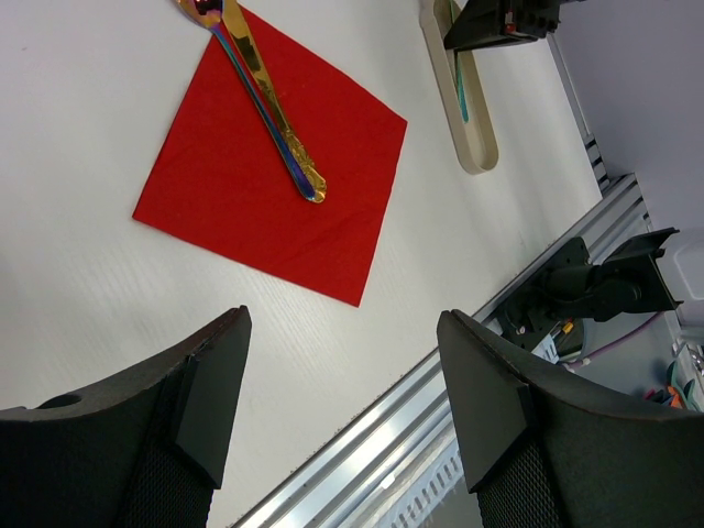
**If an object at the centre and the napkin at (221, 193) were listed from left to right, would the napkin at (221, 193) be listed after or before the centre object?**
Before.

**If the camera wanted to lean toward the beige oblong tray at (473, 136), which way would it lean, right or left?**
Right.

